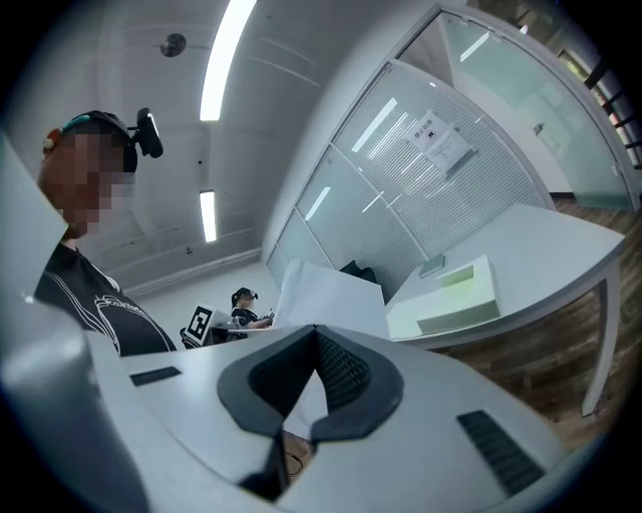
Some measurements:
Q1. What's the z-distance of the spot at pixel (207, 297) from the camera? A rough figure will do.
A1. Somewhere near 3.4 m.

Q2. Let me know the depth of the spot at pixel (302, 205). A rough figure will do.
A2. Its depth is about 2.4 m.

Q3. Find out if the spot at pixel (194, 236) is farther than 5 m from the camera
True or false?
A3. False.

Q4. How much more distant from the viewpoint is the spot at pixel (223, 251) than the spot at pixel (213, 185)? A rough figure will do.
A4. Roughly 1.5 m farther from the camera.

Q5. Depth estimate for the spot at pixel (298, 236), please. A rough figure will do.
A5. It's roughly 2.7 m from the lens.

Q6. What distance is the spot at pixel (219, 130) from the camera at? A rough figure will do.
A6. About 1.8 m.

